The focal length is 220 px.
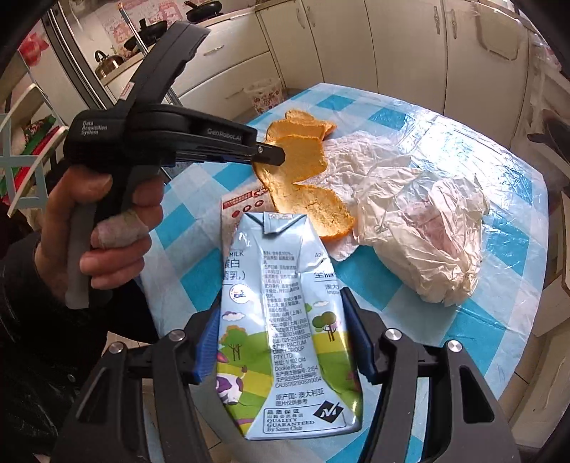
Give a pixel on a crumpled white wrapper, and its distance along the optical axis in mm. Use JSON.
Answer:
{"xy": [420, 228], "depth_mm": 149}

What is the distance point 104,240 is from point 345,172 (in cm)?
21.7

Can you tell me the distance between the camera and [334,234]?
168 millimetres

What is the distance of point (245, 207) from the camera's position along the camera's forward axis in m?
0.235

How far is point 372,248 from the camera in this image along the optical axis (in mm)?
174

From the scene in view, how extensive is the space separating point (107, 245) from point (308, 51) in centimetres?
139.8

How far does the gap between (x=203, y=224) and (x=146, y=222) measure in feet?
0.406

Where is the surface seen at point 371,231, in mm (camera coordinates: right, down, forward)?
(68, -6, 165)

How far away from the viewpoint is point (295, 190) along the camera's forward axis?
0.179 metres

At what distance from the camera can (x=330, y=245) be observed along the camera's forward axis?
7.08 inches

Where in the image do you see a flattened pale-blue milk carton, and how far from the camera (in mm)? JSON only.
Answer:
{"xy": [281, 320], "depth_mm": 92}

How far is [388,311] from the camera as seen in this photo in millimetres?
143

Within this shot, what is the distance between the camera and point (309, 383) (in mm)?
73

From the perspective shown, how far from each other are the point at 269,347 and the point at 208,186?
0.250 metres

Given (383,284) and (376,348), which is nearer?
(376,348)

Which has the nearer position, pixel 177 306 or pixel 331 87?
pixel 177 306

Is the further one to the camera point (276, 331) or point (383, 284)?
point (383, 284)

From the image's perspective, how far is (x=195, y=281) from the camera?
0.667 feet

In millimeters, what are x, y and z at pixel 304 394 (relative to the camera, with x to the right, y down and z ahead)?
(7, 61, 70)
